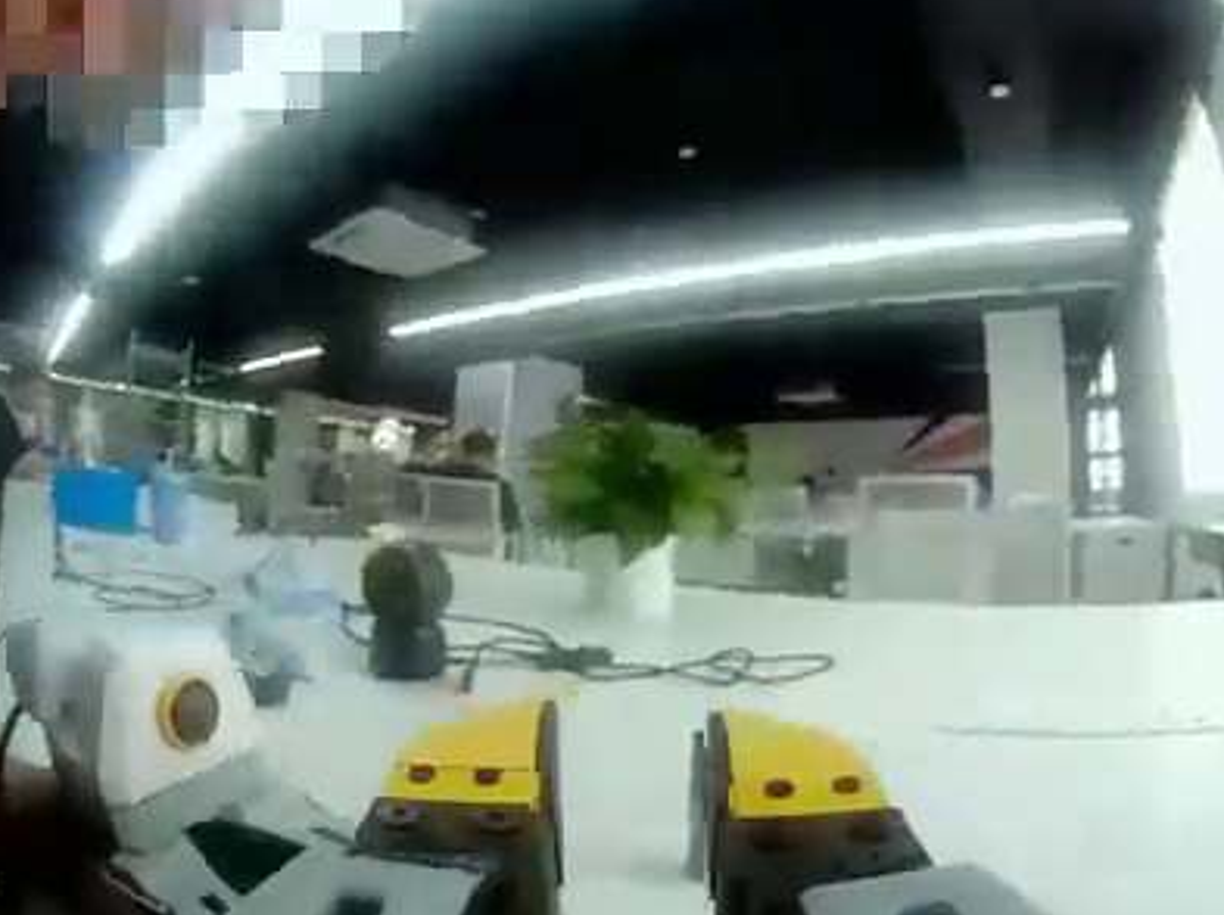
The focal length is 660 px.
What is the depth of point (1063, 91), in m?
2.38
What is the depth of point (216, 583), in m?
0.85
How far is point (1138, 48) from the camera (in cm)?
198.8
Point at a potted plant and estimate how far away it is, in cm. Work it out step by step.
Pixel: (624, 480)
Edge pixels: (585, 576), (669, 423)
Span in the image = √((669 − 585)² + (576 − 423)²) = 175 px
True span ≈ 26.5 cm
Depth = focal length × true span / span in the image = 660 × 26.5 / 175 = 99.9 cm
